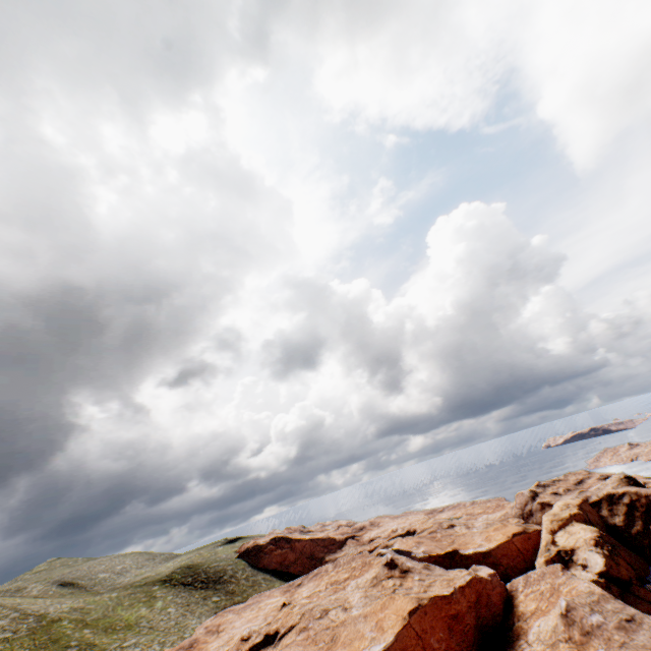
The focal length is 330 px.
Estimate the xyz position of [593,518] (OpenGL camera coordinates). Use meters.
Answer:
(48.27, -34.72, -58.62)

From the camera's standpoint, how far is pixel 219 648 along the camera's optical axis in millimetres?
45125

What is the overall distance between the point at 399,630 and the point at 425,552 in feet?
94.7

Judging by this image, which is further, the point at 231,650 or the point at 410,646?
the point at 231,650

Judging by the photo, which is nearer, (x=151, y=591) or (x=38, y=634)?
(x=38, y=634)

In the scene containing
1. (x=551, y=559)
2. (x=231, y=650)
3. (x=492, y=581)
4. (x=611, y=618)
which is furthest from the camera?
(x=551, y=559)

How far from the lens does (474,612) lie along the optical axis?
41844 mm

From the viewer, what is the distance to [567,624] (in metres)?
33.9

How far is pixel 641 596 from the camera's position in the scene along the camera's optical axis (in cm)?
4441

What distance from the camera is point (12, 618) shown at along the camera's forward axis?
5462cm

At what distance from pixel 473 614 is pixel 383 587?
1332 centimetres

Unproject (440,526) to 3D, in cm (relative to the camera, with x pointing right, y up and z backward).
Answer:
(2529, -4401, -7131)

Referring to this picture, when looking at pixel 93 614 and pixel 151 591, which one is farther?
pixel 151 591

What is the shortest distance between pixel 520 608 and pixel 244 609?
138 ft

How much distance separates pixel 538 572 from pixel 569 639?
12.7 meters

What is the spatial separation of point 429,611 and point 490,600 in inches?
525

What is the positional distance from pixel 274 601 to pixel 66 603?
39.9m

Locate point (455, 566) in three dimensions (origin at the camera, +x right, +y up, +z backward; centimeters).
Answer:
(2303, -4273, -5781)

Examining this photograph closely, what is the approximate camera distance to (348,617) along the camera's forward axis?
137ft

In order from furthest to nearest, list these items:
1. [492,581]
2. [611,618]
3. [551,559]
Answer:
[551,559] → [492,581] → [611,618]

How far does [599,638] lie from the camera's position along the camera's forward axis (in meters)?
31.1

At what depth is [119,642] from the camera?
161 feet

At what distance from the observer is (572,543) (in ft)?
169
